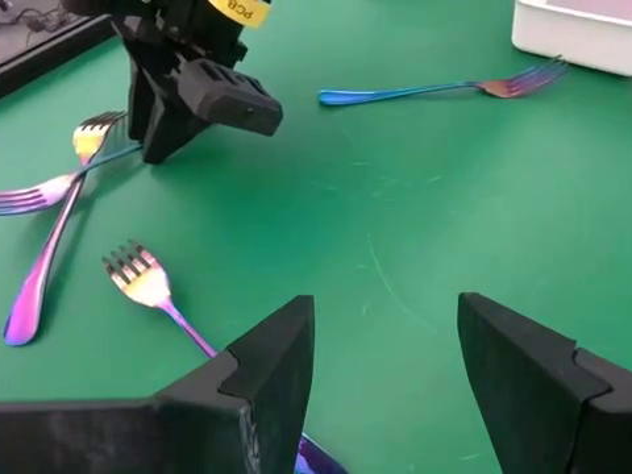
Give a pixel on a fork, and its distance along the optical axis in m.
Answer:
(145, 283), 0.252 m

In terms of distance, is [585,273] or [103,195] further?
[103,195]

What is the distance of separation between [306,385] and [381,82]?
328 millimetres

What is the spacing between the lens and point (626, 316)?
22.8cm

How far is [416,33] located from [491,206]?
222mm

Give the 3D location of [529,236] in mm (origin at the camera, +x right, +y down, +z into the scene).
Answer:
(138, 0, 265)

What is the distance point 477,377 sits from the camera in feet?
0.293

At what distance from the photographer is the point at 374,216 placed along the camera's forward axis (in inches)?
11.23

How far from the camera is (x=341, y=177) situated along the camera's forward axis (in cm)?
30.9

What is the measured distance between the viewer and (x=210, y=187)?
31.4 centimetres

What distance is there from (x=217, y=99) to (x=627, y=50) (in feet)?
1.082

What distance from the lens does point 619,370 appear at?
2.47 inches

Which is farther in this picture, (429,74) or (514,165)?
(429,74)

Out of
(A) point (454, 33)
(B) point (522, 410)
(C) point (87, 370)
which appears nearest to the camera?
(B) point (522, 410)

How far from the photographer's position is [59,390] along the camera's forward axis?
9.26 inches

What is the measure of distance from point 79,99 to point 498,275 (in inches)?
14.81

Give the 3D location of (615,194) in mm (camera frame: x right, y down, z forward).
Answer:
(206, -30, 278)

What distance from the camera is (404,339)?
0.234 meters
